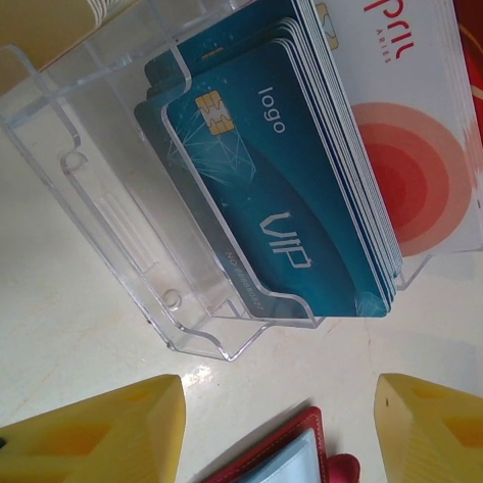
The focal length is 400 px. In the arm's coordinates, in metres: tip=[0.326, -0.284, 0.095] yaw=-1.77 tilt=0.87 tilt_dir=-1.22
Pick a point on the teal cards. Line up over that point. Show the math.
Teal cards: pixel (283, 204)
Where the gripper would land: (134, 335)
Offset right in the picture ≈ 0.016 m
Offset up in the picture ≈ 0.045 m
Picture right, in the arm's axes = (cos(yaw), sin(yaw)) = (cos(-1.77), sin(-1.77)) = (-0.198, -0.980)
Picture up, in the arm's axes = (-sin(yaw), cos(yaw)) = (0.980, -0.198)
Move = offset right × picture right + offset up × picture up = 0.016 × (-0.198, -0.980) + 0.045 × (0.980, -0.198) = (0.041, -0.025) m
Goal = tip + move = (0.326, -0.284) + (0.041, -0.025) = (0.367, -0.309) m
Distance to move = √(0.041² + (-0.025)²) = 0.048 m
Lined up already (within 0.02 m)? 0.048 ≥ 0.02, so no
